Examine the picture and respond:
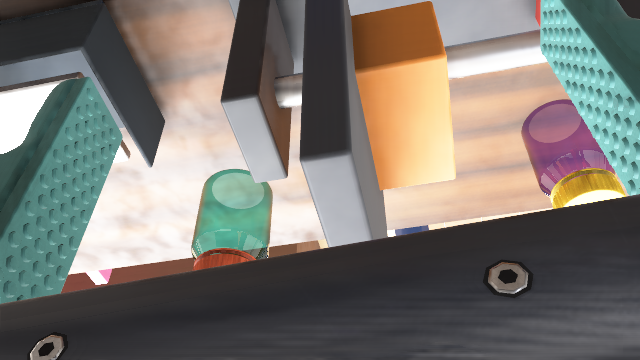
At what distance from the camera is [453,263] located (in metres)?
0.063

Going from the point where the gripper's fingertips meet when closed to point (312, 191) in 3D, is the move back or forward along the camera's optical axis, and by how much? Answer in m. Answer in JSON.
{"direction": "forward", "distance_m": 0.058}

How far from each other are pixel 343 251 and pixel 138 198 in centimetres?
47.8

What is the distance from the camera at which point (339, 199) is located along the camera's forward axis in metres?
0.211

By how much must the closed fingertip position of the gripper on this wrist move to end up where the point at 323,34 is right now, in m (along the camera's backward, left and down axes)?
(-0.098, -0.003, -0.031)

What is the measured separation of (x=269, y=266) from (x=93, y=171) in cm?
9.0

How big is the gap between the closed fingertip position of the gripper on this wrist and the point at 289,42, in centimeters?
25.7

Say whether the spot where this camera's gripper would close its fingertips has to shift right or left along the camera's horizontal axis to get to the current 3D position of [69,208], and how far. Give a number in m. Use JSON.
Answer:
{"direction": "left", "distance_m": 0.053}

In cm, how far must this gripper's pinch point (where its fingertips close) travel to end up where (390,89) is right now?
13.1

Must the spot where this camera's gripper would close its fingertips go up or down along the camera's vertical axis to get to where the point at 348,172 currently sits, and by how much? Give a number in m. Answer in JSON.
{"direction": "down", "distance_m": 0.027}

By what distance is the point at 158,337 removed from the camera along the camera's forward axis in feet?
0.211

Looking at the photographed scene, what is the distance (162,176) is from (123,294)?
0.442 metres

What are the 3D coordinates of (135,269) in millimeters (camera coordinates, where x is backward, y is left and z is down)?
(-1481, 457, 222)

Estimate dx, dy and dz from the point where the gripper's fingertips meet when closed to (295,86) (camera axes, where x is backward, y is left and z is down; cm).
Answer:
(-17.9, 1.2, -2.2)

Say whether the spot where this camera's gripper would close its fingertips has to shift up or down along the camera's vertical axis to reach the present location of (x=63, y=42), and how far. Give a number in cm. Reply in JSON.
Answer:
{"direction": "up", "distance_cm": 5.1}

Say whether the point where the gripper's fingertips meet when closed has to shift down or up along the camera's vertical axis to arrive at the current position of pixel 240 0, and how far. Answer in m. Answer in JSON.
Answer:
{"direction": "up", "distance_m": 0.080}

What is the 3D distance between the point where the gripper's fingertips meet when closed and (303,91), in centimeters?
7.4

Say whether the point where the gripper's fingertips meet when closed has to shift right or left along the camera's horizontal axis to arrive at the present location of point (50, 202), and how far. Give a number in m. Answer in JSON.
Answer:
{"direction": "left", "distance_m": 0.054}

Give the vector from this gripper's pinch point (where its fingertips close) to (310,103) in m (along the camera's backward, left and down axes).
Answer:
(-0.067, 0.002, 0.002)

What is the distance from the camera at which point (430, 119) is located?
0.288 metres
